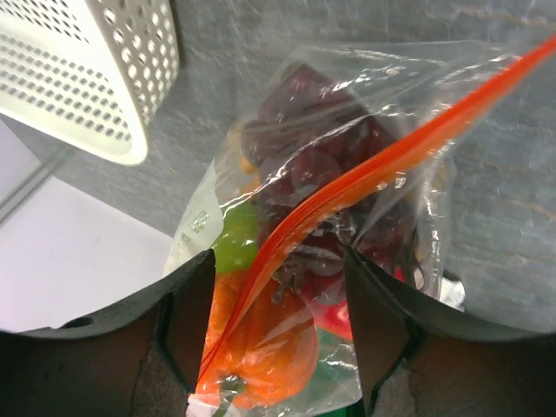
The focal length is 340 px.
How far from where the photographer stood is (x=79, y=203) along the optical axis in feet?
2.62

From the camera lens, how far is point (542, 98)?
0.18 m

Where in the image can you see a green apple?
[230,252]

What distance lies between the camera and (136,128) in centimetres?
22.0

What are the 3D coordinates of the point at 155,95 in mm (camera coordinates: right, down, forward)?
(-91, -81, 242)

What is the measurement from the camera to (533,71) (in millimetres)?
171

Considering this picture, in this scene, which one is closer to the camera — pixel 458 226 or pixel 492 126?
pixel 492 126

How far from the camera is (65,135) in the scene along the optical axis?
0.973 feet

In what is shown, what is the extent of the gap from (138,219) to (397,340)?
0.78 metres

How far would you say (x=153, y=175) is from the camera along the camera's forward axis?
0.52 m

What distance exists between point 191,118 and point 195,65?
0.241 feet

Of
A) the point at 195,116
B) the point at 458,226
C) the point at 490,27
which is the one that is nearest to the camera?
the point at 490,27

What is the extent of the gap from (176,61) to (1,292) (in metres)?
0.72

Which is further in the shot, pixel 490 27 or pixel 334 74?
pixel 334 74

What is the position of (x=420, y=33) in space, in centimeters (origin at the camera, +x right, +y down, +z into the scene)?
(7.4, -9.4, 18.0)

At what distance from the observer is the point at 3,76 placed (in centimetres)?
32.7

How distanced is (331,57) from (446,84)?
7.0 centimetres

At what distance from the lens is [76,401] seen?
0.176 feet
